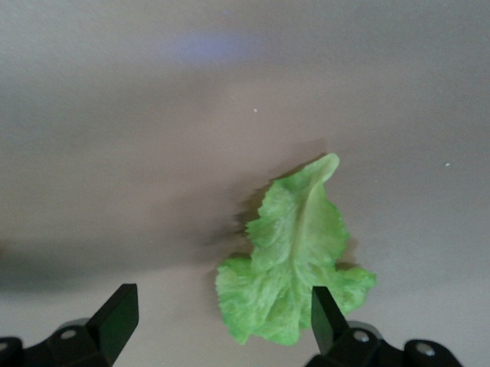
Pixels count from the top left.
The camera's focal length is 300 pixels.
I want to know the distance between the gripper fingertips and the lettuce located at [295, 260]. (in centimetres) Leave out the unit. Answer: 5.5
